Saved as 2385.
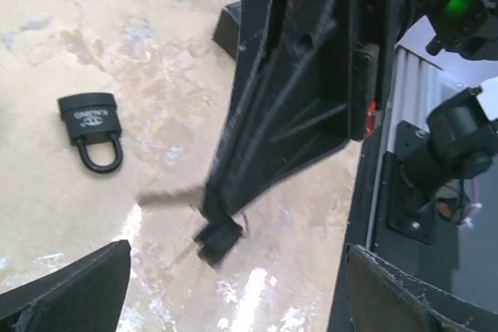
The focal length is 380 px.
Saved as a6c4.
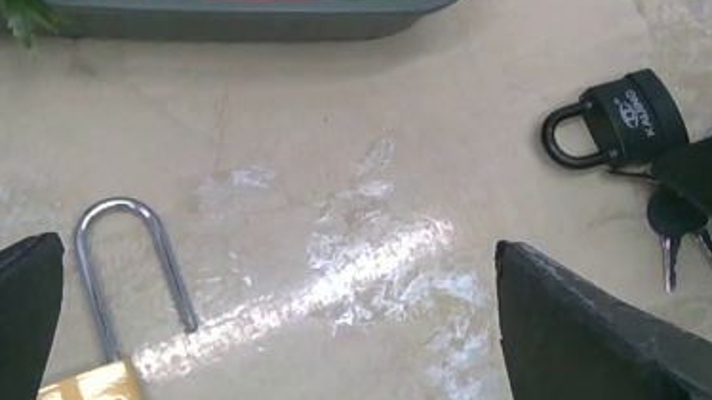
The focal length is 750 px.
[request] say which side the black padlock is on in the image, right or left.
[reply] right
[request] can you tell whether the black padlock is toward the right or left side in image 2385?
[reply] left
